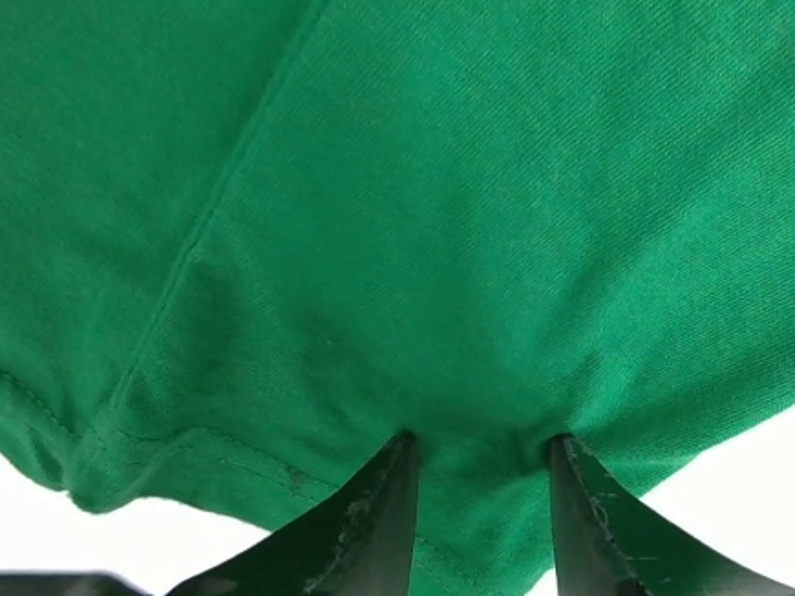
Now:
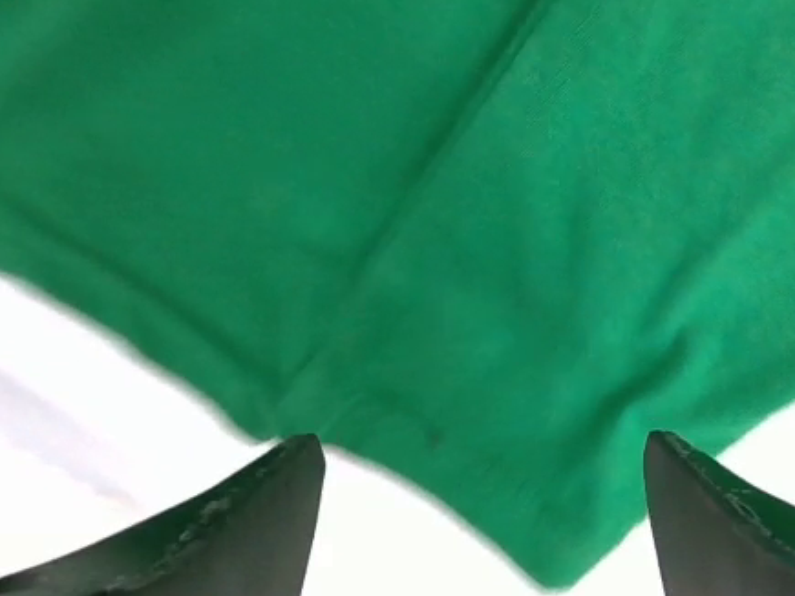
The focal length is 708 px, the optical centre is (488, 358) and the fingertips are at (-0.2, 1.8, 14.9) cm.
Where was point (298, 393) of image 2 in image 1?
[98, 435]
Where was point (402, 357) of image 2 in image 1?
[239, 385]
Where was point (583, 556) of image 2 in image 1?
out of view
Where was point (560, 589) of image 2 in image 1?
out of view
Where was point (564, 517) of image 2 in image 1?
[463, 561]
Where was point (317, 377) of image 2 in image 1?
[119, 413]
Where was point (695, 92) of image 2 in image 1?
[603, 37]
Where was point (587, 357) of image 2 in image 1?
[478, 380]
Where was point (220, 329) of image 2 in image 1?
out of view
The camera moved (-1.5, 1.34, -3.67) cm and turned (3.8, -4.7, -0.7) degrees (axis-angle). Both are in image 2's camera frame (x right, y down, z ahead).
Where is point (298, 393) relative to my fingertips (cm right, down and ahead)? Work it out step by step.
Match in image 1: (98, 435)
Lens distortion: small
With the camera's turn undone = (98, 435) rotated by (-3.8, 4.7, 0.7) degrees = (166, 475)
Disparity in x = 166 − 298 = -132 px
Pixels from centre = 166 − 488 = -322 px
Depth = (focal length × move right − pixels from centre × move ahead) ÷ disparity = (708 × (-1.5) − (-322) × (-3.67)) ÷ (-132) = (-1062 − 1181.74) ÷ (-132) = -2243.74 ÷ (-132) = 17.0 cm
Right of the camera = (x − centre x) × depth ÷ focal length = (298 − 488) × 17.0 ÷ 708 = -4.6 cm
Down from the camera = (y − centre y) × depth ÷ focal length = (393 − 358) × 17.0 ÷ 708 = 0.8 cm
From the fingertips = (right, down, depth) − fingertips = (-4.6, 0.8, 17.0) − (-0.2, 1.8, 14.9) = (-4.4, -1.0, 2.1) cm
Is that point where the fingertips would close? no
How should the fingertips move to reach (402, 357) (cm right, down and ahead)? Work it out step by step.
Match in image 1: (239, 385)
Lens distortion: small
With the camera's turn undone = (239, 385) rotated by (-3.8, 4.7, 0.7) degrees = (301, 428)
Disparity in x = 301 − 402 = -101 px
Pixels from centre = 301 − 488 = -187 px
Depth = (focal length × move right − pixels from centre × move ahead) ÷ disparity = (708 × (-1.5) − (-187) × (-3.67)) ÷ (-101) = (-1062 − 686.29) ÷ (-101) = -1748.29 ÷ (-101) = 17.3 cm
Right of the camera = (x − centre x) × depth ÷ focal length = (402 − 488) × 17.3 ÷ 708 = -2.1 cm
Down from the camera = (y − centre y) × depth ÷ focal length = (357 − 358) × 17.3 ÷ 708 = 0.0 cm
From the fingertips = (right, down, depth) − fingertips = (-2.1, 0.0, 17.3) − (-0.2, 1.8, 14.9) = (-1.9, -1.8, 2.4) cm
Is that point where the fingertips would close? no
